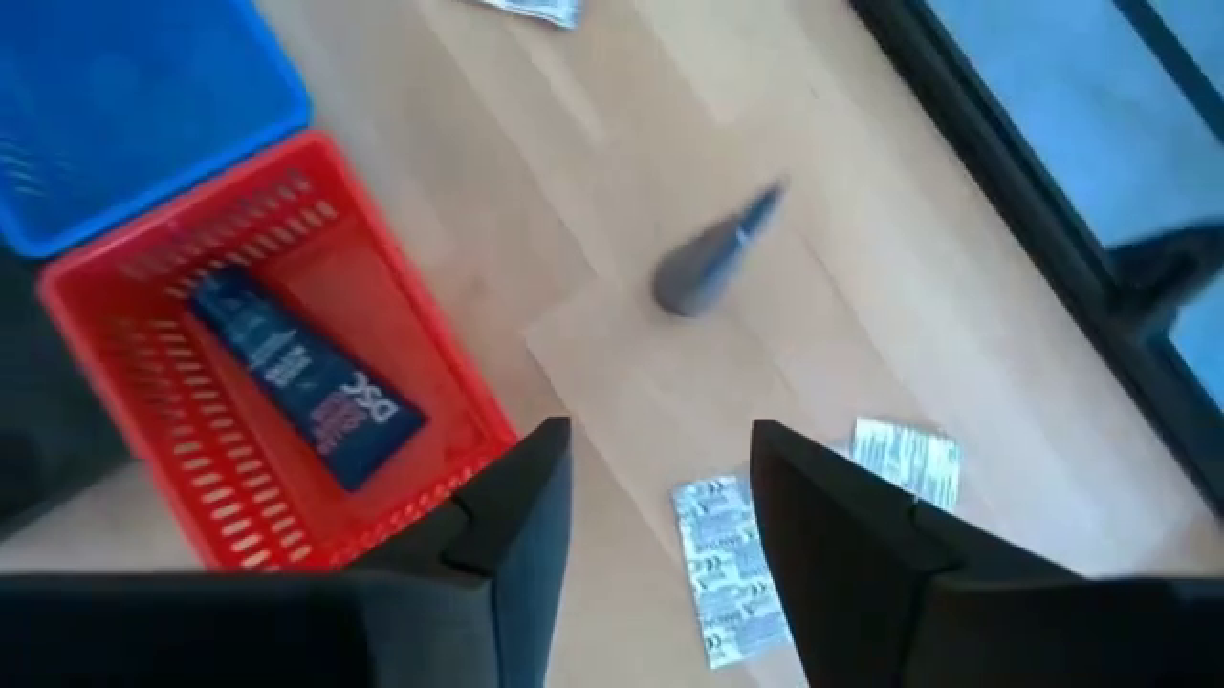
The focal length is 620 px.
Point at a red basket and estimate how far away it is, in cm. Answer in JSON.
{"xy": [282, 218], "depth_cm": 24.8}
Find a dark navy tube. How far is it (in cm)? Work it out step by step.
Pixel: (347, 411)
Edge pixels: (212, 274), (387, 455)
Span in the image = sqrt((387 - 212)^2 + (455 - 274)^2) = 252 px
Actual span: about 10.2 cm
Depth = focal length * actual span / span in the image = 620 * 10.2 / 252 = 25.1 cm
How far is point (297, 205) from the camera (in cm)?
24.6
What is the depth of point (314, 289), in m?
0.278
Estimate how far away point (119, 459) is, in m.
0.259
